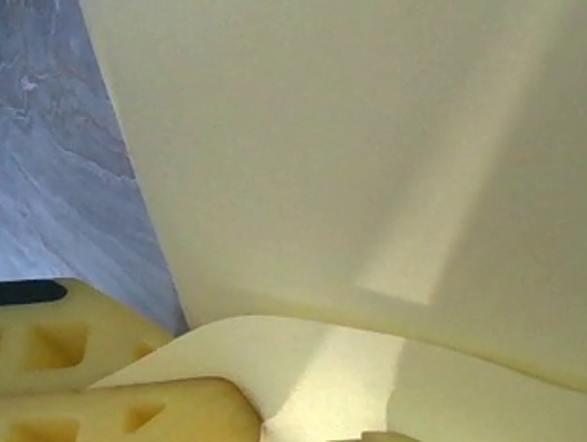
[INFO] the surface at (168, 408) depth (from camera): 11.1 cm
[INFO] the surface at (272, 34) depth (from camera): 8.5 cm
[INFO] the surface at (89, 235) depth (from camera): 17.2 cm
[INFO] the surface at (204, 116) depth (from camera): 10.5 cm
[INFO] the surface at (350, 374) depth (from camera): 9.4 cm
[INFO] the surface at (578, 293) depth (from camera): 6.0 cm
